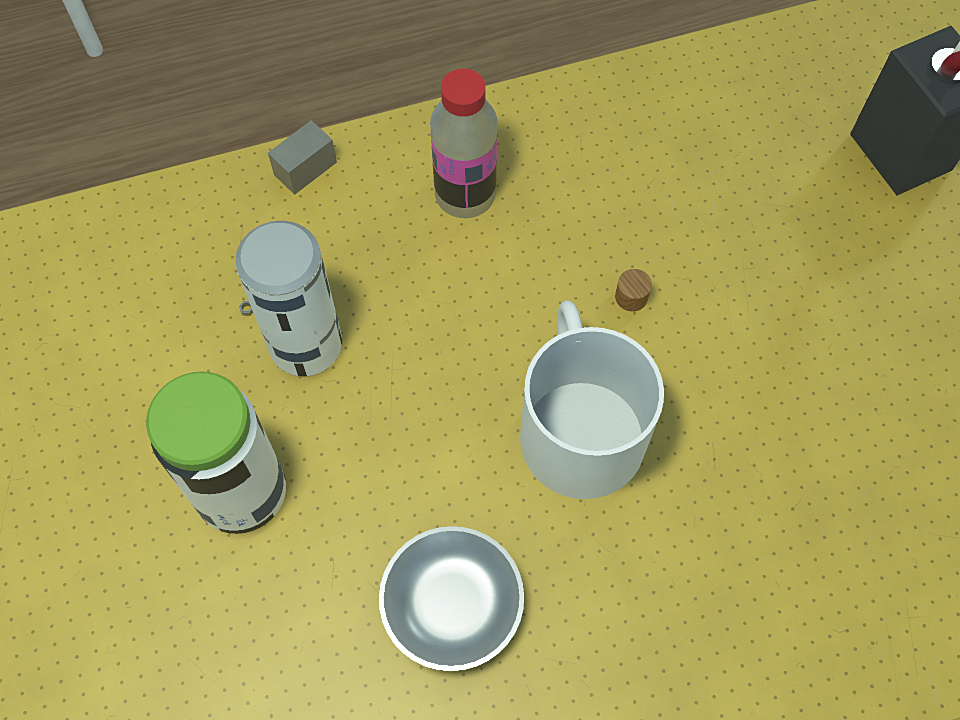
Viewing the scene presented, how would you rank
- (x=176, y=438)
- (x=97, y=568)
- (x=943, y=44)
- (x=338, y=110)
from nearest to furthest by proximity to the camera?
(x=176, y=438)
(x=97, y=568)
(x=943, y=44)
(x=338, y=110)

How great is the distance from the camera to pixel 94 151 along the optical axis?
1.93m

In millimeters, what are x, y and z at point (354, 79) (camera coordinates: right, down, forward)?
(-218, -486, 1991)

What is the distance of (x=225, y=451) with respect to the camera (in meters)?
0.65

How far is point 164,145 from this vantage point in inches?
76.13

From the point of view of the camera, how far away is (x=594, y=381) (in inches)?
32.03

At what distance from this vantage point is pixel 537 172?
89.8 cm

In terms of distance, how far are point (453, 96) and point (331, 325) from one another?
175 millimetres

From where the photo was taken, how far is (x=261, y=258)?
0.71 meters

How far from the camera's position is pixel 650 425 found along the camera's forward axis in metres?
0.71

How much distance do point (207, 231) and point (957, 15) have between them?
0.64 meters

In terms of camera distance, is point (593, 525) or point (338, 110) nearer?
point (593, 525)

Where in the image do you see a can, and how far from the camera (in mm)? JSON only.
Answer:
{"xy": [290, 296], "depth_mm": 712}

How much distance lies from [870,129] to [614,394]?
29.5cm

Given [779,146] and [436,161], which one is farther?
[779,146]

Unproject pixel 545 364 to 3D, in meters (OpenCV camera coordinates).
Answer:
(0.043, 0.003, 0.761)

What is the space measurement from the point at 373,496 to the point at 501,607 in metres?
0.12

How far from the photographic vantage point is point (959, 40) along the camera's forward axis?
821 mm

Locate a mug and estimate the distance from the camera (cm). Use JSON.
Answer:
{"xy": [588, 409], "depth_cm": 81.1}
